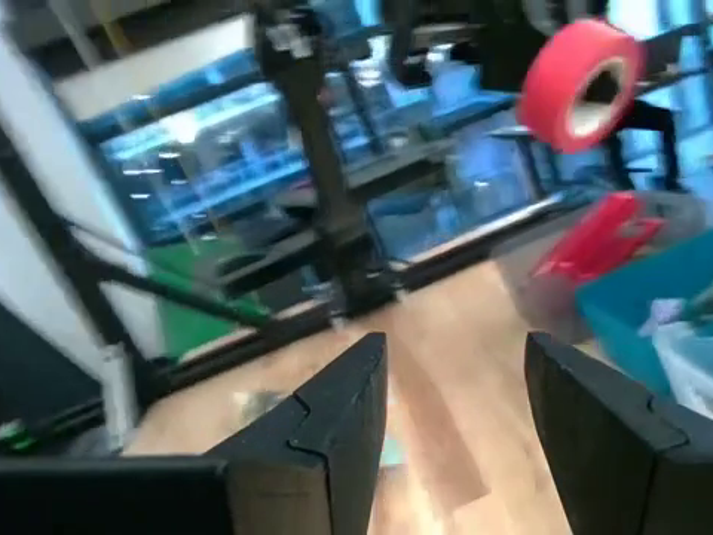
### Is the tape located at (578, 91) sitting left or right of the fingertips?
right

### How much should the hand move up or down, in its own frame, to line up with the tape located at (578, 91)?
up: 5cm

### How far from the camera would you say the tape located at (578, 91) is?
around 23cm

